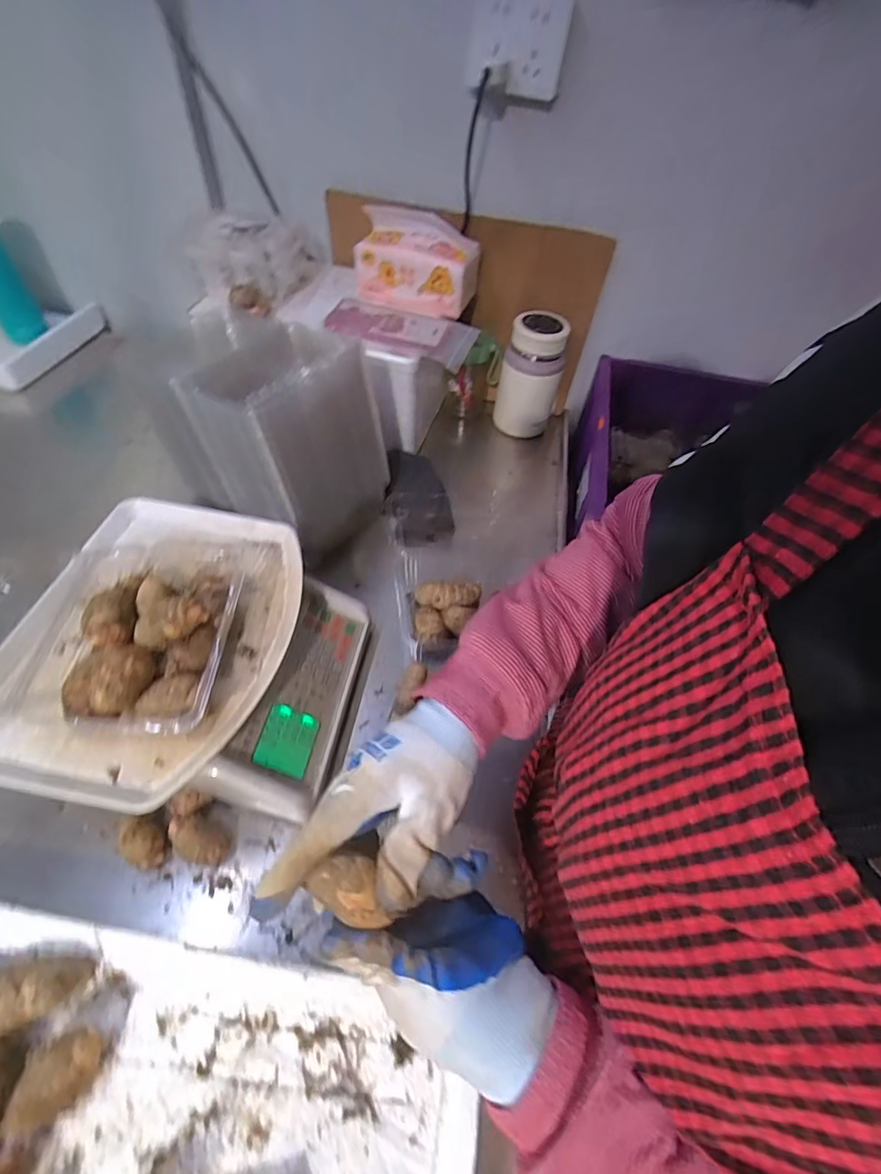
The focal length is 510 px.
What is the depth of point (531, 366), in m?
0.789
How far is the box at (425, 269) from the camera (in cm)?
71.7
